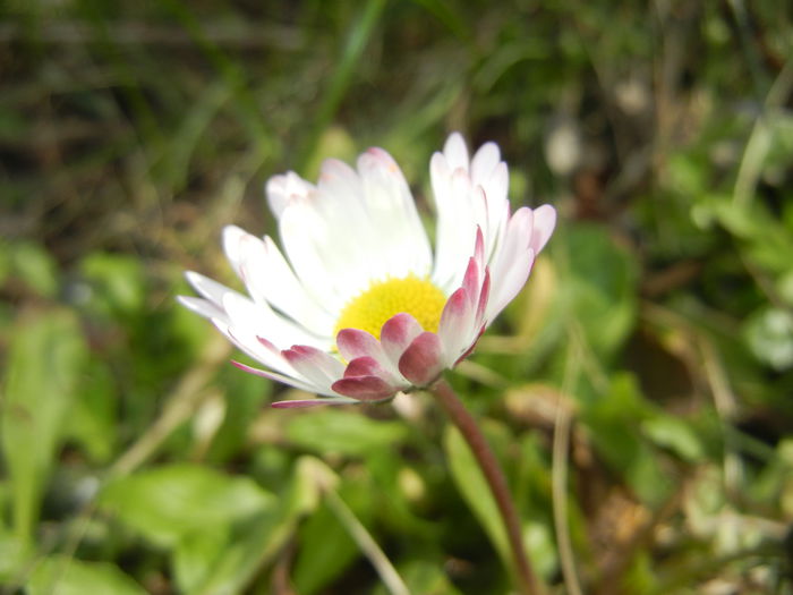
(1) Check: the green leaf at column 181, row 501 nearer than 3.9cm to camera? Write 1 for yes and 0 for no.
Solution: 0
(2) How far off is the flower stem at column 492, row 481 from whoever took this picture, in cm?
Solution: About 7.0cm
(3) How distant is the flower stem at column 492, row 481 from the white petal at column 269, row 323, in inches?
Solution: About 0.7in
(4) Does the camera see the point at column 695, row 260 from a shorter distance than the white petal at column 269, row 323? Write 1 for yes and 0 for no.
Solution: 0
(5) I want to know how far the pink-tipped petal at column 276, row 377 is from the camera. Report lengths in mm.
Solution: About 63mm
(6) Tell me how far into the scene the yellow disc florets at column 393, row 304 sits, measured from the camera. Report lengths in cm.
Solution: About 7.5cm
